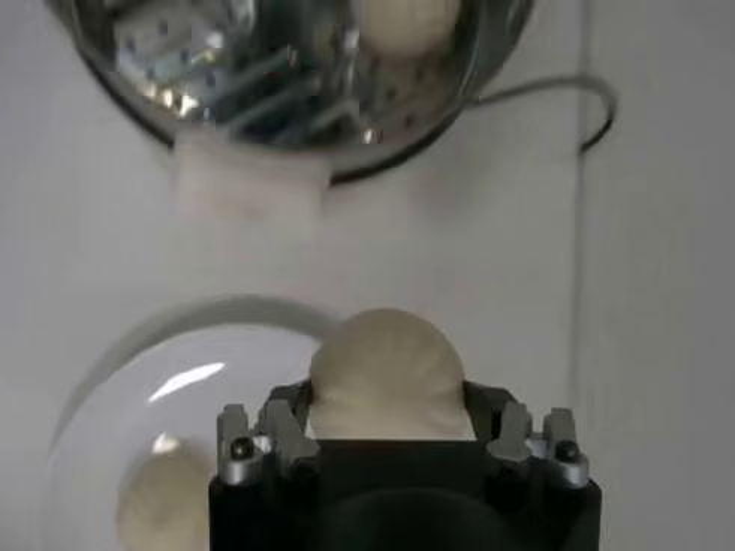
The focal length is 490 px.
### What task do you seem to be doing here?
I seem to be moving pale, bun-like items between a plate and a metal steamer.

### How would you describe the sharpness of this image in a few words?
Soft and somewhat blurry

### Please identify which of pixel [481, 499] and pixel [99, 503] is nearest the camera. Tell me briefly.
Looks like pixel [481, 499].

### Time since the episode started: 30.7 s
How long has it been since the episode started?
It has been 30.7 seconds since the episode started.

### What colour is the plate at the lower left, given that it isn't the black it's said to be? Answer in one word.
White

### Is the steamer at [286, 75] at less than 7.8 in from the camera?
nope

